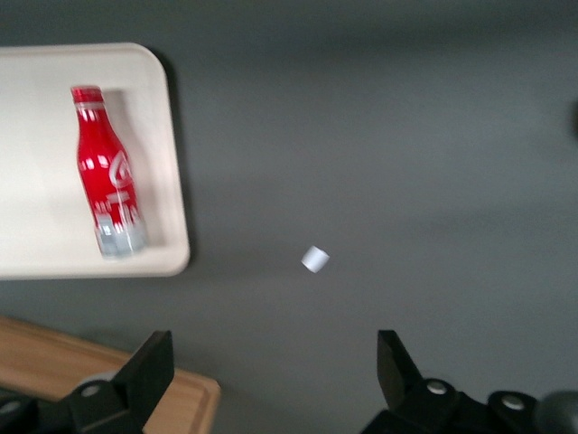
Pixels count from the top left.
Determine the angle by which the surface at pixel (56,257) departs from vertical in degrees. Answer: 88
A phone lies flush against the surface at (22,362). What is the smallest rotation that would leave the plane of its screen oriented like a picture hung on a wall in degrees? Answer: 1
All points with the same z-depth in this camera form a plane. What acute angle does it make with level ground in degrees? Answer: 17
